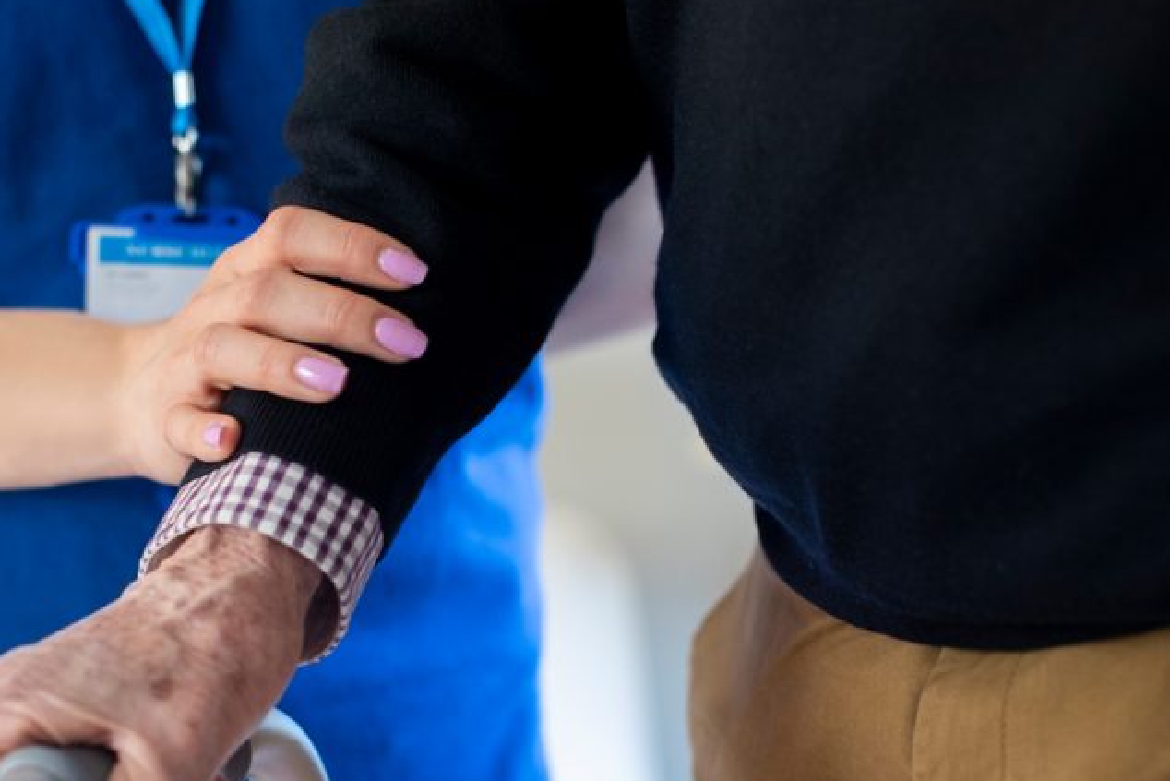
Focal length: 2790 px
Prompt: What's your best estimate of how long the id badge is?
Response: 0.09 meters

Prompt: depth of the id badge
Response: 1.33 meters

